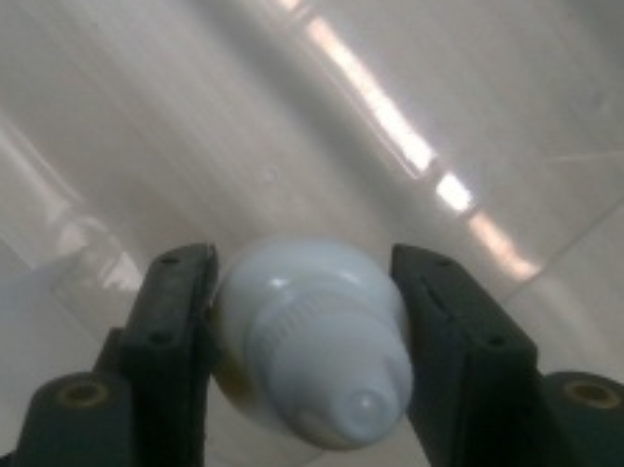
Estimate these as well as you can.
Give me the depth of pixel (191, 32). A rough figure will do. Answer: The camera is 16 centimetres from pixel (191, 32).
Check whether the distance from the camera to the ribbed screw cap located at (320, 353) is below 10 centimetres. Answer yes or no. Not visible? Then just say "null". Answer: yes
What's the length of the vector from pixel (312, 331) to pixel (499, 199)? A rough figure will do. Answer: roughly 12 centimetres
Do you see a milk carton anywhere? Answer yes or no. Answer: no
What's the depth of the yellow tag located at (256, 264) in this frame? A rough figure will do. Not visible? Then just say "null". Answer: null
